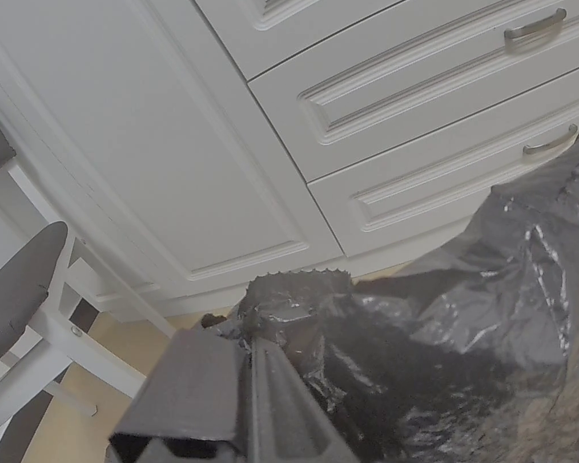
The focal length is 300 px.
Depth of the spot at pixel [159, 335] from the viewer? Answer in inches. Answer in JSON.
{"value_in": 30.5}
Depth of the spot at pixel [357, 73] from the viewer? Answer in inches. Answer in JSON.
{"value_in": 13.8}
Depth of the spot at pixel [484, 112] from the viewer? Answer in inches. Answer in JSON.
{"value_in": 14.7}
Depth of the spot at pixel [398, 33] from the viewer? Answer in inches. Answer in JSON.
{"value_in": 12.3}
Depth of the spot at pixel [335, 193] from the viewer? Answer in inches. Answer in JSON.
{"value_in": 18.8}
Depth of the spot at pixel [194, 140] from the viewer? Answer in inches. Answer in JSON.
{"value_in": 16.7}
